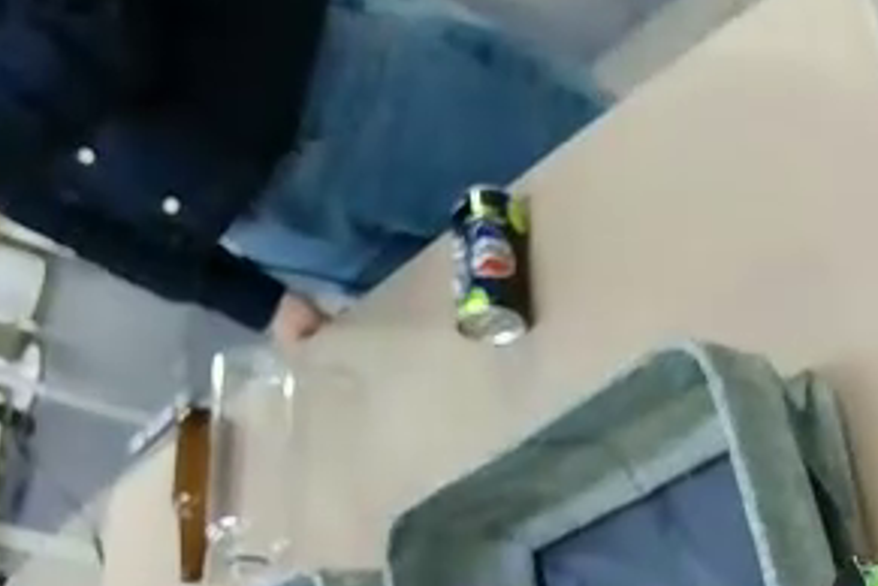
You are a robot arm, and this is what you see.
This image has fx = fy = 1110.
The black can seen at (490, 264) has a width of 54 millimetres.
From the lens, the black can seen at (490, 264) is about 809 millimetres away.
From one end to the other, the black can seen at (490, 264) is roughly 119 millimetres.
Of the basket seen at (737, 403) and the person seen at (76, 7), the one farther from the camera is the person.
